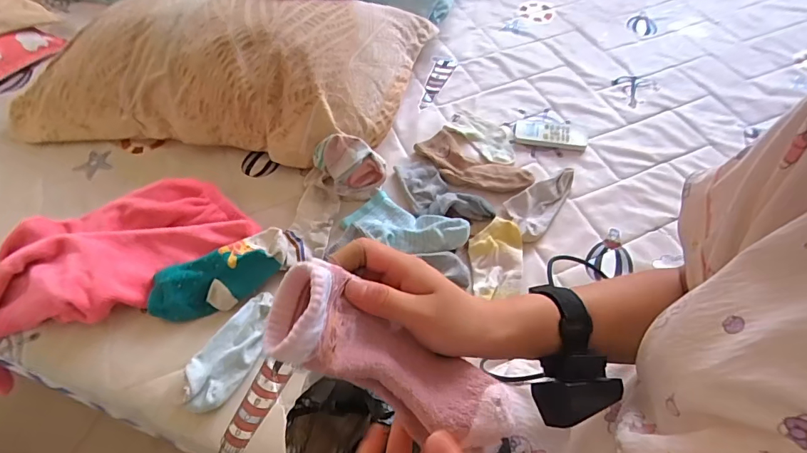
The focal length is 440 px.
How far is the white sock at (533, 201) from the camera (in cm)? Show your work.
Edge pixels: (505, 218), (573, 170)
True span: about 13.9 cm
Span in the image = sqrt((573 - 505)^2 + (218 - 170)^2) = 83 px
Distance from the camera = focal length * true span / span in the image = 440 * 13.9 / 83 = 73.7 cm
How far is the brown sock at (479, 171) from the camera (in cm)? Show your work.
Edge pixels: (423, 141), (518, 192)
True span: about 18.7 cm
Span in the image = sqrt((518 - 423)^2 + (192 - 141)^2) = 108 px
Distance from the camera = focal length * true span / span in the image = 440 * 18.7 / 108 = 76.2 cm
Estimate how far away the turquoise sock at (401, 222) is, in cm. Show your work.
Edge pixels: (344, 218), (470, 235)
True span: about 19.7 cm
Span in the image = sqrt((470 - 344)^2 + (235 - 218)^2) = 127 px
Distance from the camera = focal length * true span / span in the image = 440 * 19.7 / 127 = 68.3 cm
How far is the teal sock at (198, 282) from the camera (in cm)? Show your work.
Edge pixels: (147, 311), (280, 262)
True span: about 20.3 cm
Span in the image = sqrt((280 - 147)^2 + (311 - 262)^2) = 142 px
Distance from the camera = focal length * true span / span in the image = 440 * 20.3 / 142 = 62.9 cm
